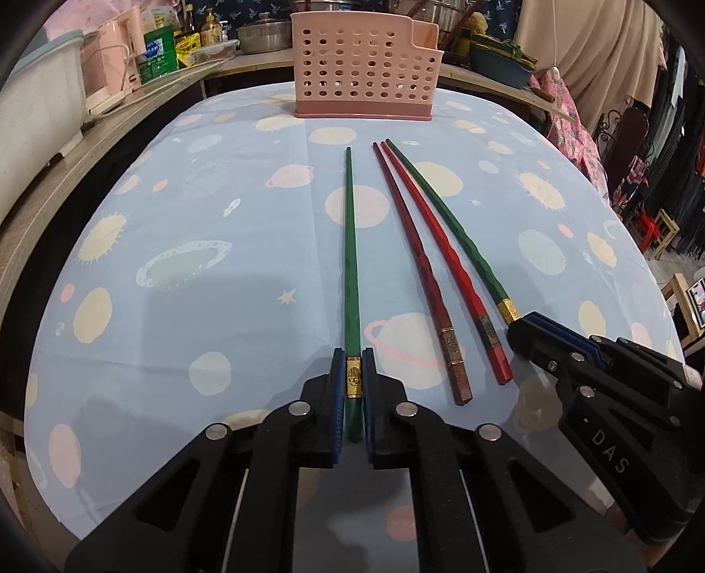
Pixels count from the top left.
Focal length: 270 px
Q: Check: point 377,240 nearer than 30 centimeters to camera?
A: Yep.
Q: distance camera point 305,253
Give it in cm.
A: 16.4 centimeters.
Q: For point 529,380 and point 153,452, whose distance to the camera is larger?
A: Point 529,380.
